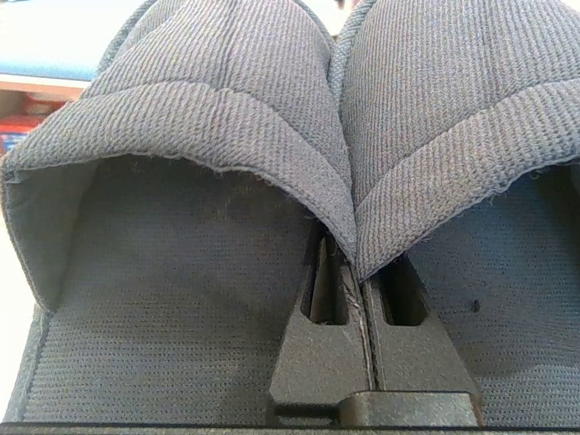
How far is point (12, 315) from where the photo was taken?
85.8 centimetres

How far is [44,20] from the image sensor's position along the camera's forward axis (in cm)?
73.3

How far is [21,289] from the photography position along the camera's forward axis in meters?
0.905

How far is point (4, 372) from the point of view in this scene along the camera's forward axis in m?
0.763

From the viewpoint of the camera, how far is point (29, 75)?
759 millimetres

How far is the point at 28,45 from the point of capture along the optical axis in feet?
2.384
